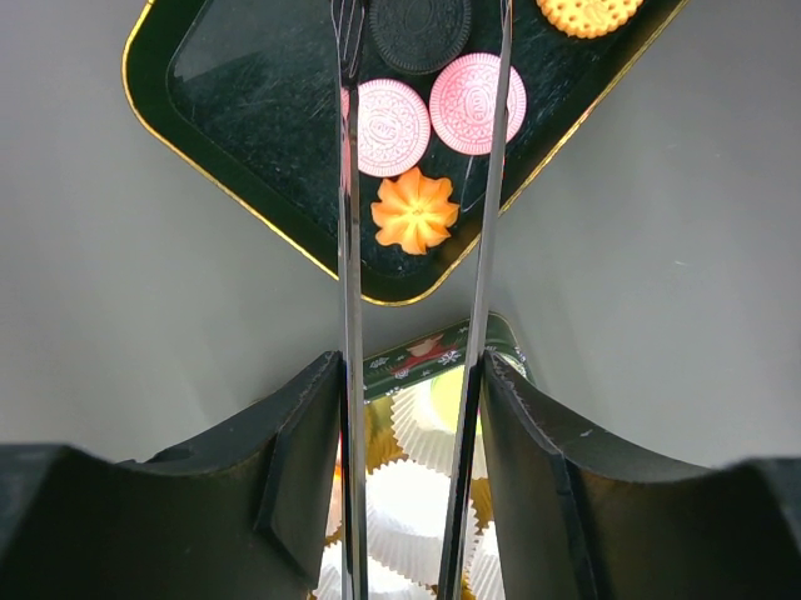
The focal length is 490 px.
The physical width of the orange star cookie at (413,213) comes out to 4 cm.
Taking depth into account, the orange star cookie at (413,213) and the black tray at (229,78) are 11 cm apart.
The z-distance from the camera to the orange star cookie at (413,213) is 24 cm.
